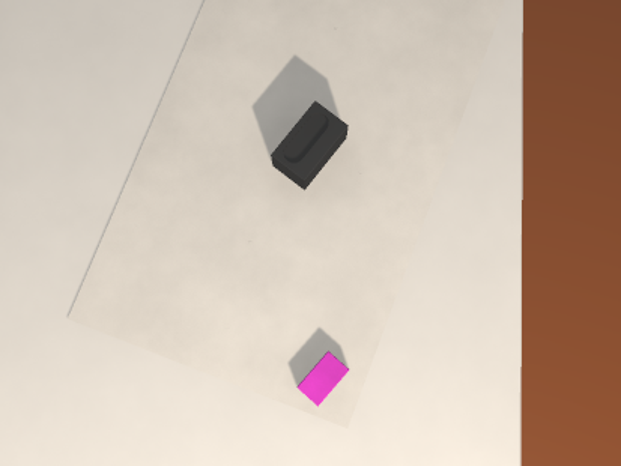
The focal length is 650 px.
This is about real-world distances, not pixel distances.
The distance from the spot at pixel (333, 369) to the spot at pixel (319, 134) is 9 inches.
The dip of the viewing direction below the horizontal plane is 79 degrees.
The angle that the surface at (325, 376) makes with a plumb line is 90 degrees.
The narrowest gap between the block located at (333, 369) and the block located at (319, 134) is 6 inches.
